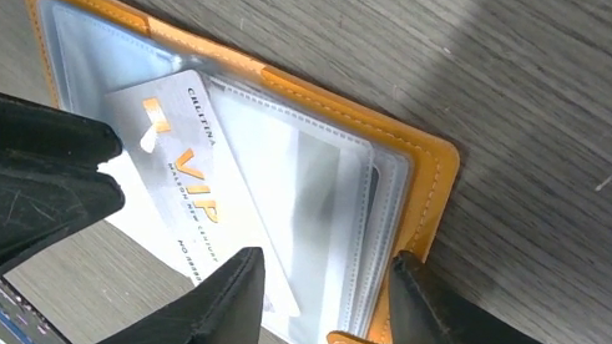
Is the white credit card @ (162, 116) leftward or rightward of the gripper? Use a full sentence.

Aligning the TCP with the white credit card @ (162, 116) requires a shift to the left.

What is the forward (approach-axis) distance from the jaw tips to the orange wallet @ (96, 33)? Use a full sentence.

In the gripper's forward direction, the gap from the tips to the orange wallet @ (96, 33) measures 6.5cm.

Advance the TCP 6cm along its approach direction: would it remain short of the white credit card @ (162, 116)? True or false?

false

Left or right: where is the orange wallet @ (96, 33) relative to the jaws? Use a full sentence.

To reach the orange wallet @ (96, 33), the hand has to go left.

